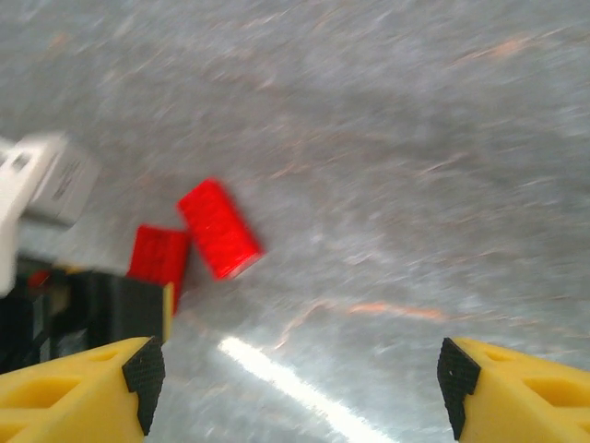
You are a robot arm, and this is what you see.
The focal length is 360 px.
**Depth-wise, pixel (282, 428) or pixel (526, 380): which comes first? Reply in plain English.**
Should be pixel (526, 380).

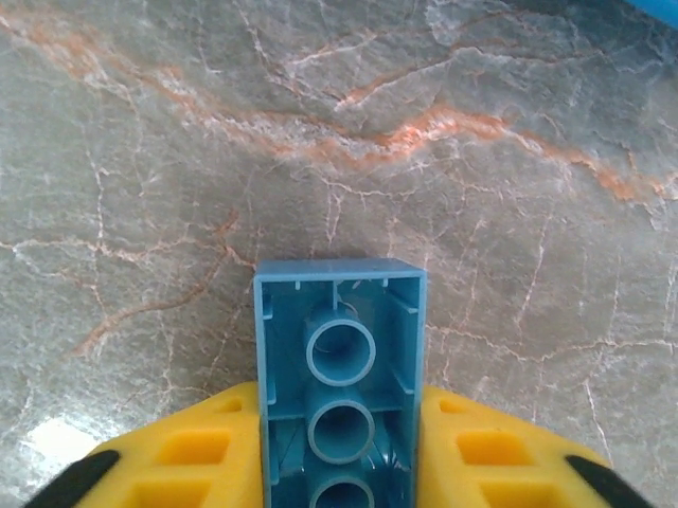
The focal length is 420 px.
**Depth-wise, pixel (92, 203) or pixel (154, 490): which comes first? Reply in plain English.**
Should be pixel (154, 490).

